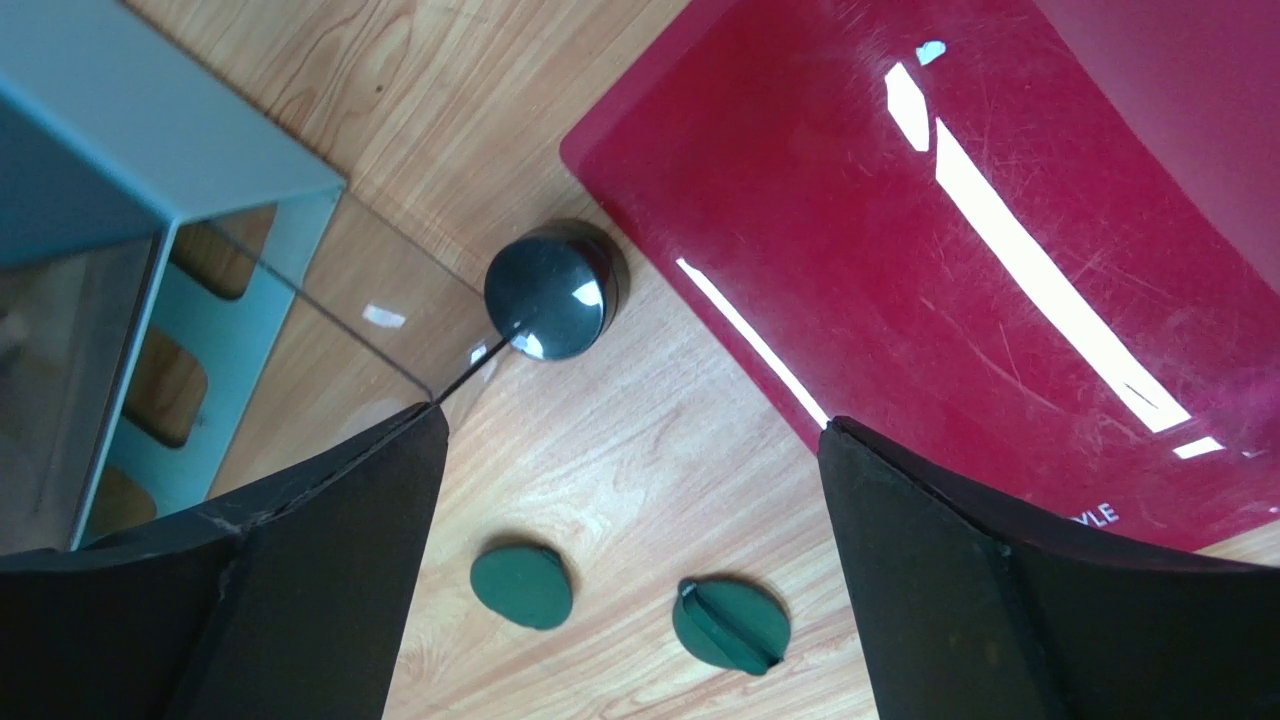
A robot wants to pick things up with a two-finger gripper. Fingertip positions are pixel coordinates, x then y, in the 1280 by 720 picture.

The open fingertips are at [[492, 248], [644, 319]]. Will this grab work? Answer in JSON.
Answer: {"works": true}

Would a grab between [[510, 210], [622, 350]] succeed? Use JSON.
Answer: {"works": true}

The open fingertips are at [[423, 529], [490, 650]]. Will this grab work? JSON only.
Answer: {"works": false, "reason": "misses"}

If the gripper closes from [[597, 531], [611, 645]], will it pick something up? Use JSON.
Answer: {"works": false, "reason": "misses"}

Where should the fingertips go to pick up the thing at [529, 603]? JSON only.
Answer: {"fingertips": [[463, 541], [591, 618]]}

